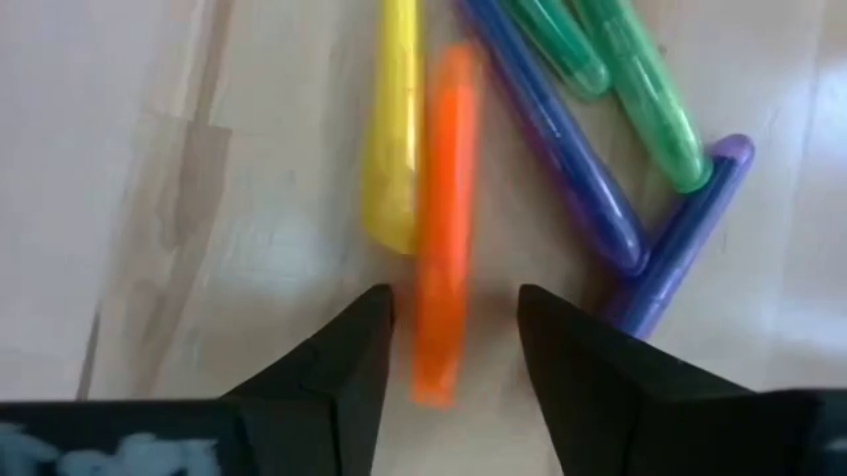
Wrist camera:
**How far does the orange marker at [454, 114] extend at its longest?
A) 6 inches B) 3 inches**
B

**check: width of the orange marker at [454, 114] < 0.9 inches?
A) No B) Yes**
B

